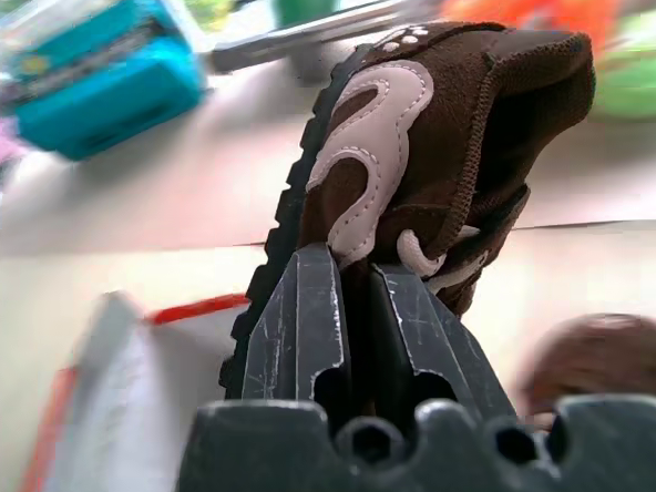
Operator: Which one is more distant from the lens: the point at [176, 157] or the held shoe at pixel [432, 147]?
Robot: the point at [176, 157]
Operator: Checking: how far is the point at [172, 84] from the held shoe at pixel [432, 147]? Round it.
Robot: 47 centimetres
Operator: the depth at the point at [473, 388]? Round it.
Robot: 6 centimetres
